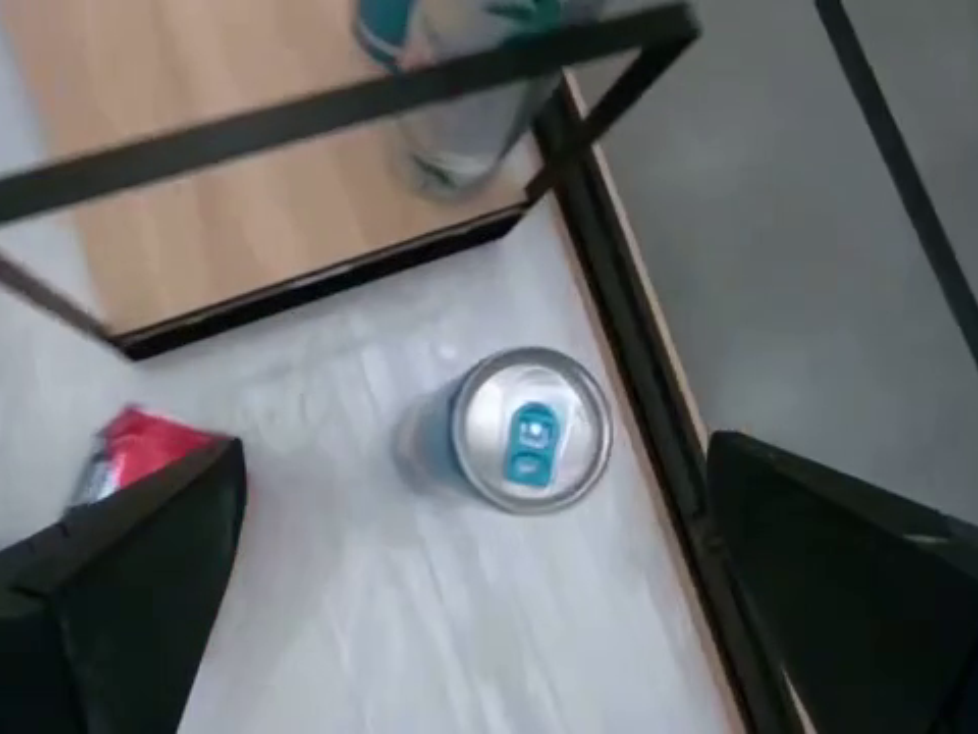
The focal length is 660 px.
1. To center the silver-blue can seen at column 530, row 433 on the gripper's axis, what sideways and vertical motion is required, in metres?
Right: 0.026 meters and down: 0.034 meters
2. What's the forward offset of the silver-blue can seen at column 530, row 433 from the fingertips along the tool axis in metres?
0.086 meters
